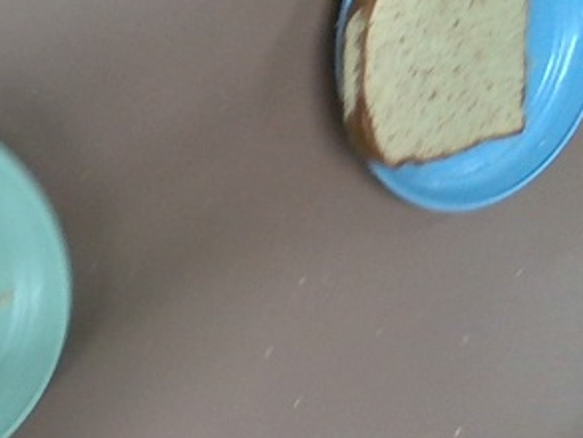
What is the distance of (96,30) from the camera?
374mm

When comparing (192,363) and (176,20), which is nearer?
(176,20)

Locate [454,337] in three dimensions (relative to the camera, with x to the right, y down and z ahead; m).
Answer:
(0.111, 0.083, 0.556)

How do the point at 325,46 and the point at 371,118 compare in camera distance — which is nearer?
the point at 371,118

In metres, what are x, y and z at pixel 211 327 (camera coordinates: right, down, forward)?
(-0.047, 0.064, 0.449)

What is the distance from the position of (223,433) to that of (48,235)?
0.181 metres

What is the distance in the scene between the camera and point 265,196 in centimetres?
44.7

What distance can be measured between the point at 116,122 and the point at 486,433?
14.90 inches

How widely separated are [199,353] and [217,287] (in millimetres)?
41

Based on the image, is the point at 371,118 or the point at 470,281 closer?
the point at 371,118

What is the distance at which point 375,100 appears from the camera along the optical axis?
41.2 centimetres

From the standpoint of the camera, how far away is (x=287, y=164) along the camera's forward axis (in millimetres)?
450

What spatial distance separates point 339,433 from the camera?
0.522 m

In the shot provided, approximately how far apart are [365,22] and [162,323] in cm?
19.1

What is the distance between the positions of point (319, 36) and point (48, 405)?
252 mm

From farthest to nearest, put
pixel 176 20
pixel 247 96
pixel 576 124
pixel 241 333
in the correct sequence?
pixel 576 124 > pixel 241 333 > pixel 247 96 > pixel 176 20

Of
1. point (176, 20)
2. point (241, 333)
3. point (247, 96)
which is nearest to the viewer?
point (176, 20)

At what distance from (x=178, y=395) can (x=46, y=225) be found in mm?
142

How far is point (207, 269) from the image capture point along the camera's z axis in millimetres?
438

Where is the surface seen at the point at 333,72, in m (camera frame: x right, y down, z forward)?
(0.021, -0.081, 0.451)

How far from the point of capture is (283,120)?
1.449 ft

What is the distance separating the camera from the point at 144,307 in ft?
1.387

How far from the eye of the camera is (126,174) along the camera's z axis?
399mm
